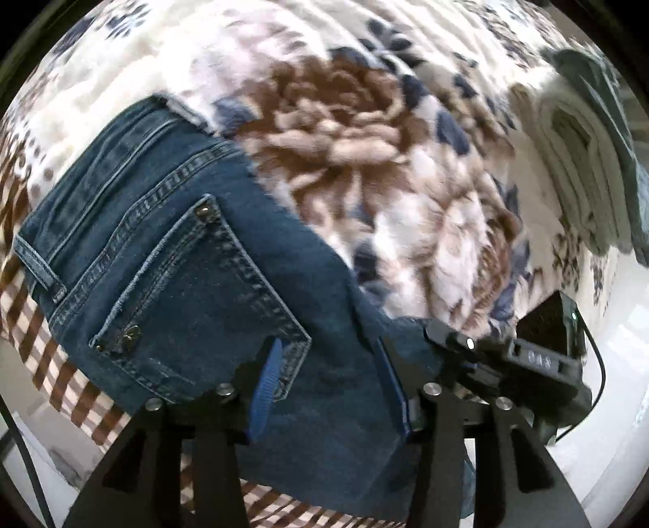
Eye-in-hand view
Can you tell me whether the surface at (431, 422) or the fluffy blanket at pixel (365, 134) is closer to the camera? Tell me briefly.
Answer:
Pretty sure it's the surface at (431, 422).
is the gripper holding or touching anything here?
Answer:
the gripper jaws look like they're at or just above the denim, but it's not clear they're gripping it.
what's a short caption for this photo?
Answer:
robot grippers over folded jeans
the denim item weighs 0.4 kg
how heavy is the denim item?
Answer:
0.4 kg
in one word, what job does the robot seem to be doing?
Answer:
folding
